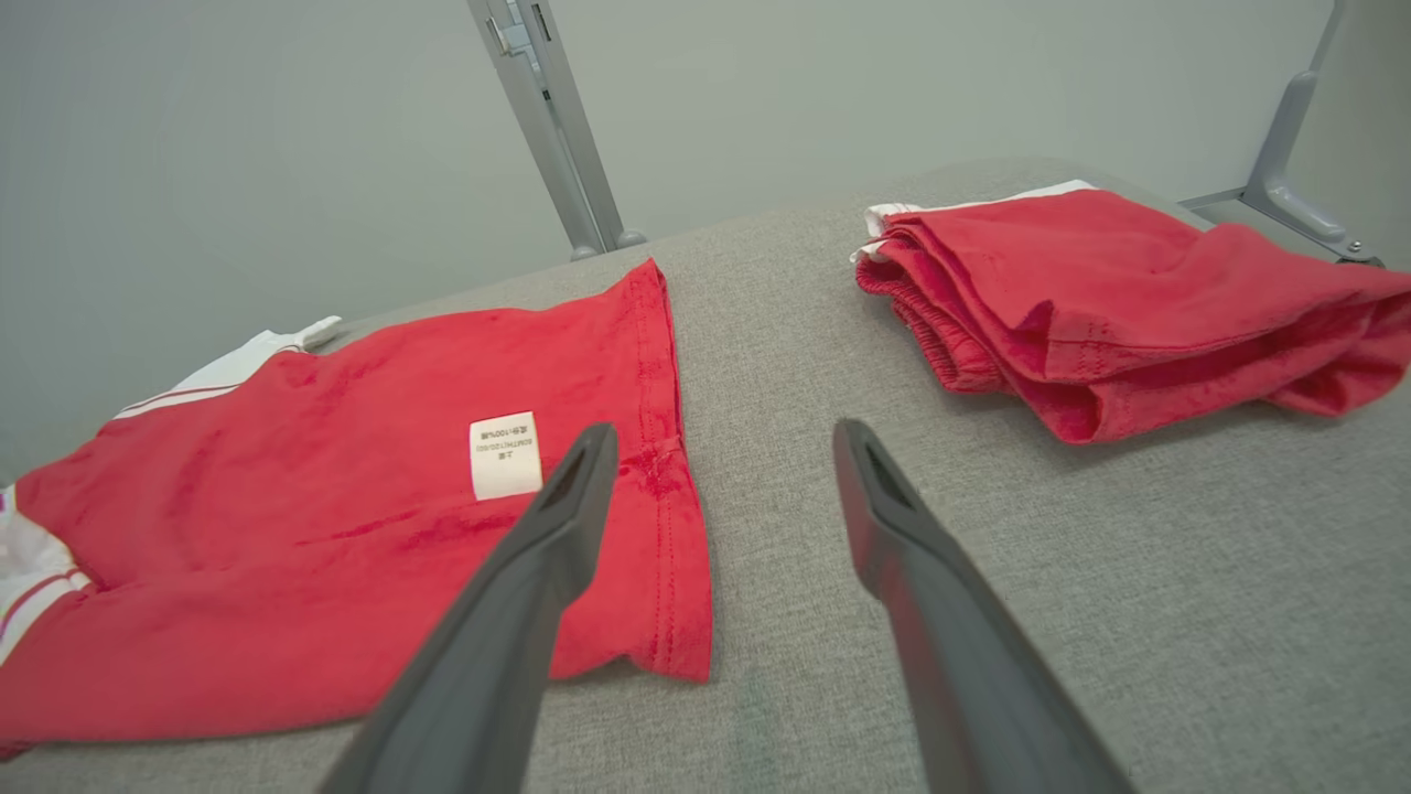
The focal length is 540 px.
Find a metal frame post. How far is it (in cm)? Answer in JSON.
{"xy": [552, 121], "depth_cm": 60.3}
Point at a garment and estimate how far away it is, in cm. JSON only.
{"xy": [332, 495], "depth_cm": 24.5}
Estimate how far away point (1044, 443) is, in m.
0.206
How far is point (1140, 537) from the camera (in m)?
0.176
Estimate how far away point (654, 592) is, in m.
0.177
